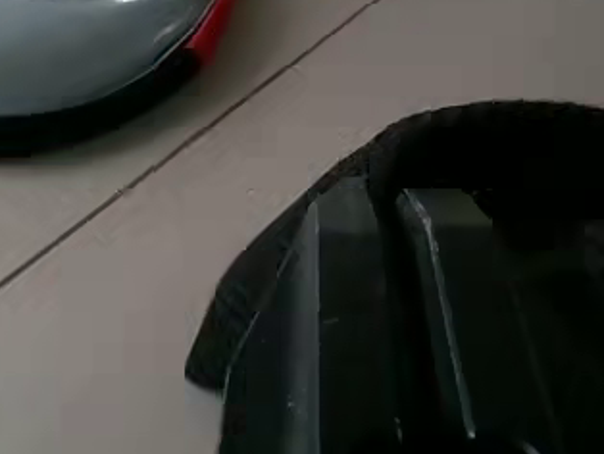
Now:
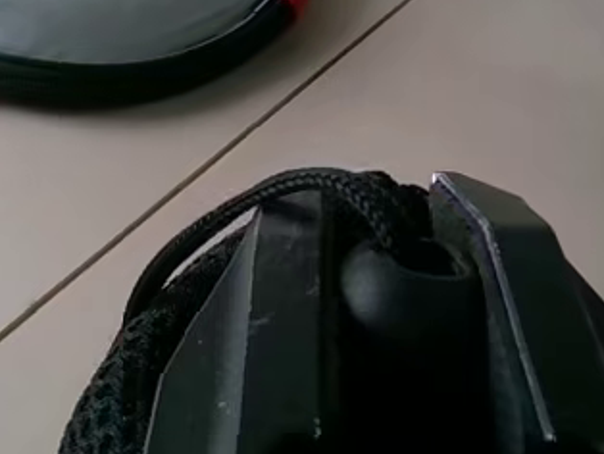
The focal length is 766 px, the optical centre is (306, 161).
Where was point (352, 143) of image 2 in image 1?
[238, 186]
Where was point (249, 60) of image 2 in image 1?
[154, 107]
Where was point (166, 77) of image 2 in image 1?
[68, 126]
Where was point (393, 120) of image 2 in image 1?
[280, 163]
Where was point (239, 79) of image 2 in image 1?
[141, 126]
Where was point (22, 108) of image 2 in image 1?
out of view
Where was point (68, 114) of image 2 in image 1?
out of view
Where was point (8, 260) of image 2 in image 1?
out of view
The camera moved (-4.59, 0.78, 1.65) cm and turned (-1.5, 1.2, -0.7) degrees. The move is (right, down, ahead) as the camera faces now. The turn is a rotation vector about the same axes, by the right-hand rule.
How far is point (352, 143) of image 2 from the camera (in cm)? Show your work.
Same point in image 1: (238, 186)
Lens distortion: small
Without the rotation = (238, 186) rotated by (1.5, -1.2, 0.7) degrees = (222, 165)
Disparity in x = 222 − 352 = -130 px
Pixels from centre = 222 − 306 = -84 px
Depth = (focal length × move right − pixels from centre × move ahead) ÷ disparity = (766 × (-4.59) − (-84) × 1.65) ÷ (-130) = (-3515.94 − (-138.6)) ÷ (-130) = -3377.34 ÷ (-130) = 26.0 cm
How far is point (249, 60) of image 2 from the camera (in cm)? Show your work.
Same point in image 1: (154, 107)
Lens distortion: small
Without the rotation = (154, 107) rotated by (1.5, -1.2, 0.7) degrees = (138, 85)
Disparity in x = 138 − 249 = -111 px
Pixels from centre = 138 − 306 = -168 px
Depth = (focal length × move right − pixels from centre × move ahead) ÷ disparity = (766 × (-4.59) − (-168) × 1.65) ÷ (-111) = (-3515.94 − (-277.2)) ÷ (-111) = -3238.74 ÷ (-111) = 29.2 cm
